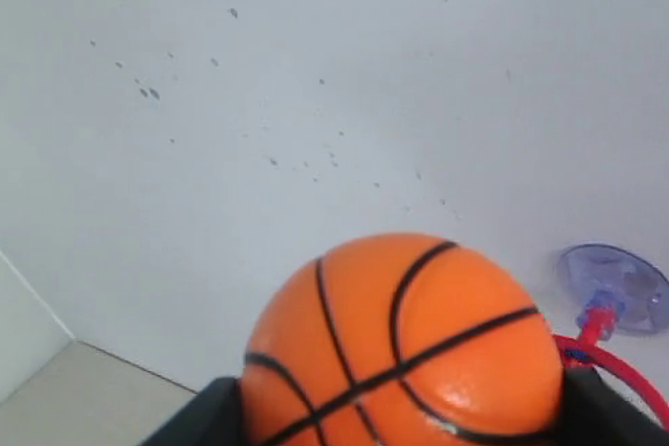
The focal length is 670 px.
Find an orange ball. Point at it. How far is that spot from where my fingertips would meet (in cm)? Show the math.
Where the fingertips would meet: at (408, 432), depth ~ 12.0 cm
Orange ball: at (403, 378), depth ~ 9.9 cm
Ahead = object depth - fingertip depth = 9.9 - 12.0 = -2.1 cm
Right of the fingertips ~ -0.1 cm
Down from the fingertips ~ -1.4 cm
Straight-line distance = sqrt(ahead**2 + right**2 + down**2) = sqrt((-2.1)**2 + (-0.1)**2 + (-1.4)**2) = 2.5 cm
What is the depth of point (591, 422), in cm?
10.0
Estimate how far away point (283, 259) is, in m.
0.342
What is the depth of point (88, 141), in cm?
38.1
